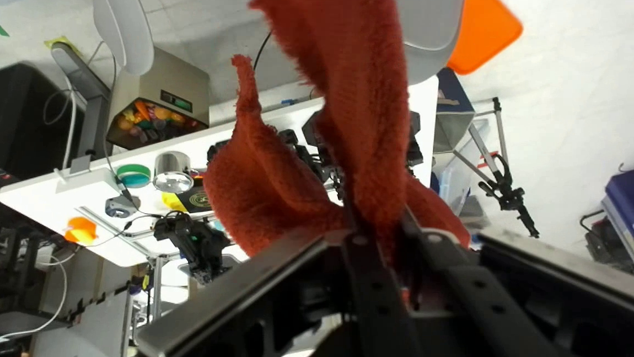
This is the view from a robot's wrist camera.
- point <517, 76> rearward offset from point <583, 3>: 0.24 m
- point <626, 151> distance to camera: 2.35 m
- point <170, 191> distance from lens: 0.97 m
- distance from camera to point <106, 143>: 1.40 m
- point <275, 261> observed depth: 0.11 m
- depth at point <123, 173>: 1.00 m
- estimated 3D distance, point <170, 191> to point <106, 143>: 0.59 m
